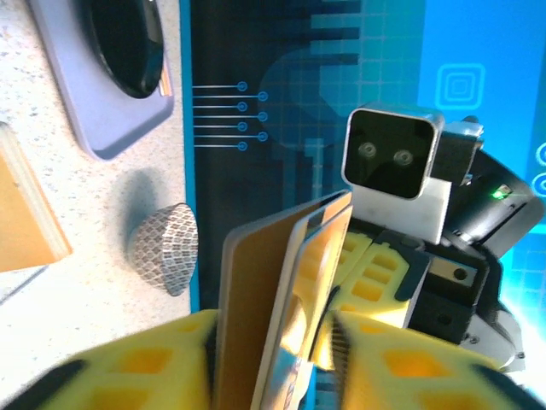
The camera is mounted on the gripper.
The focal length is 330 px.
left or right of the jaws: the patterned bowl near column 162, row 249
left
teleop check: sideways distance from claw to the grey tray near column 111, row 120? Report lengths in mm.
185 left
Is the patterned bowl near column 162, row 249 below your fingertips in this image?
no
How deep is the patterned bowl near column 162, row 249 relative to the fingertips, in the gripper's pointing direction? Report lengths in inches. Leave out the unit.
9.4
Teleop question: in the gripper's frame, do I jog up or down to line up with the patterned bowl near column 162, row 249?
down
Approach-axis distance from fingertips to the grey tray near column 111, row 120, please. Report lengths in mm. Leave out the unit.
295
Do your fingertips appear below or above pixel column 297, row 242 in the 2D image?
below
